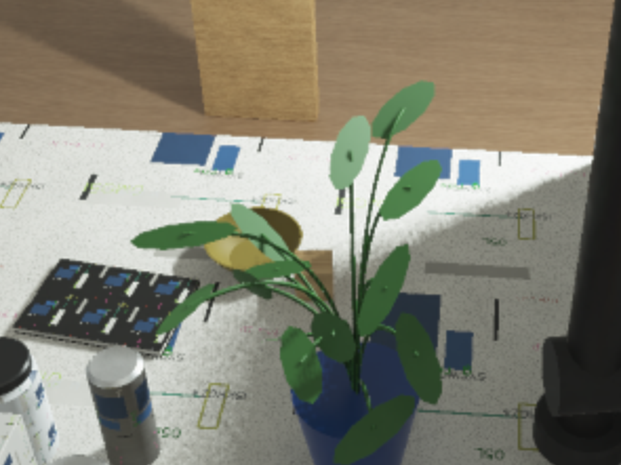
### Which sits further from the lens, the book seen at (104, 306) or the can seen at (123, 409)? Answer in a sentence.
The book sits farther back.

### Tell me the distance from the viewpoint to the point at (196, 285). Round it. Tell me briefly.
4ft or so.

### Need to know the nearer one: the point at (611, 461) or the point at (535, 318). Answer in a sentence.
It looks like the point at (611, 461) is nearer.

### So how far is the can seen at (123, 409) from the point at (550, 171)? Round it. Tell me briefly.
Around 2ft.

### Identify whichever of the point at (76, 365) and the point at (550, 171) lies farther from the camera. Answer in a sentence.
The point at (550, 171) lies farther out.

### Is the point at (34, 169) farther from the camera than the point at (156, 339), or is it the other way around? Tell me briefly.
The point at (34, 169).

